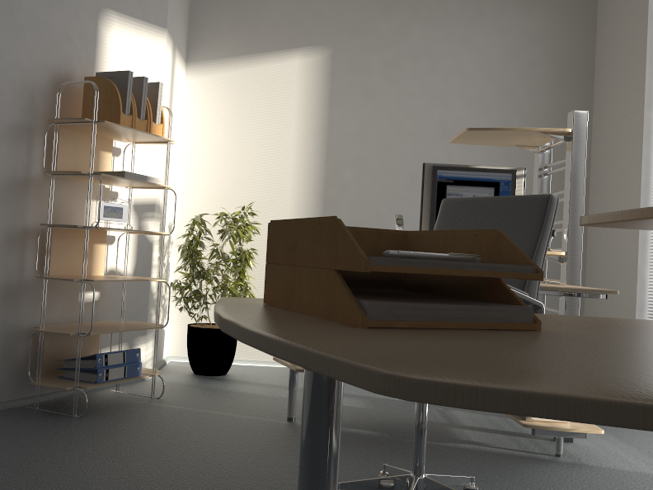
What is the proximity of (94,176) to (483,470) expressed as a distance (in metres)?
2.20

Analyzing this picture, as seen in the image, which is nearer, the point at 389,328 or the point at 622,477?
the point at 389,328

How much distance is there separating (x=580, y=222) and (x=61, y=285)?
3165 mm

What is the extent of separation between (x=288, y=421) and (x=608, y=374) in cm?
314

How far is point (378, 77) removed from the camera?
532 cm

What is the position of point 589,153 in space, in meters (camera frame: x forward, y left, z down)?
(5.38, -1.94, -0.68)

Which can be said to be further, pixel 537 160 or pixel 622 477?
pixel 537 160

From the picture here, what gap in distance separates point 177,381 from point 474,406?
4172 mm

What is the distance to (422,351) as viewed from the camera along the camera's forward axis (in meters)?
0.58

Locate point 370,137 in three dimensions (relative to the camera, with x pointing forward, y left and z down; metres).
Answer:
(5.31, -0.32, -0.78)

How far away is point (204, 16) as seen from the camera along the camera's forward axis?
5.27 m

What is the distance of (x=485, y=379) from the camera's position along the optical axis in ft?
1.49

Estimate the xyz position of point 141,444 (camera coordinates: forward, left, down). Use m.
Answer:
(2.98, 0.75, 0.81)

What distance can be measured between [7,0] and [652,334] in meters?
3.35

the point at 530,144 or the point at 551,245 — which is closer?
the point at 530,144

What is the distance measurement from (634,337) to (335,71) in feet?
15.4

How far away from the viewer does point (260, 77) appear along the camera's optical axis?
5.28 meters

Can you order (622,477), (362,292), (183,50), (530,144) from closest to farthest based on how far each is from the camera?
(362,292)
(622,477)
(530,144)
(183,50)

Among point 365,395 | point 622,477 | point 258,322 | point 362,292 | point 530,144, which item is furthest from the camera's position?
point 365,395

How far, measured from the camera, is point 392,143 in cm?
532

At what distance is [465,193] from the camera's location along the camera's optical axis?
370 centimetres

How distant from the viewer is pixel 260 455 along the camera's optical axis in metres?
2.91

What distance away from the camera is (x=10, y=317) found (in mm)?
3477
